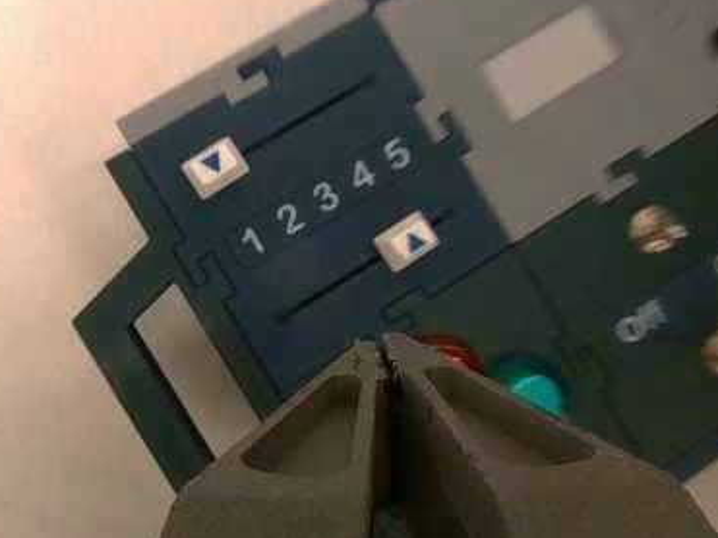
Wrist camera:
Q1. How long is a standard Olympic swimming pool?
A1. 50 metres

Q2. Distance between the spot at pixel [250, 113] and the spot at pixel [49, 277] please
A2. The vector from the spot at pixel [250, 113] to the spot at pixel [49, 277] has a length of 13.5 centimetres.

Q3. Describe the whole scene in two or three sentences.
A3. A panel made of interlocking dark blue, dark green and grey sections lies on a pale surface, with sliders, printed digits and coloured buttons on it. A handle-like frame sticks out on the left side. Grey gripper fingers reach in from the bottom and partly cover the panel.

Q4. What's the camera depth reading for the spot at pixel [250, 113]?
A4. From the lens, the spot at pixel [250, 113] is about 28.8 centimetres away.

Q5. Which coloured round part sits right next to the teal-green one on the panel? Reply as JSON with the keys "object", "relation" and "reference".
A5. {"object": "red round part", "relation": "next to", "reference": "teal-green round part"}

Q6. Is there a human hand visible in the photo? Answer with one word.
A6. No

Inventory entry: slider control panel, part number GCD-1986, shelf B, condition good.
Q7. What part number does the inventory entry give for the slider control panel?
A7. The part number given is GCD-1986.

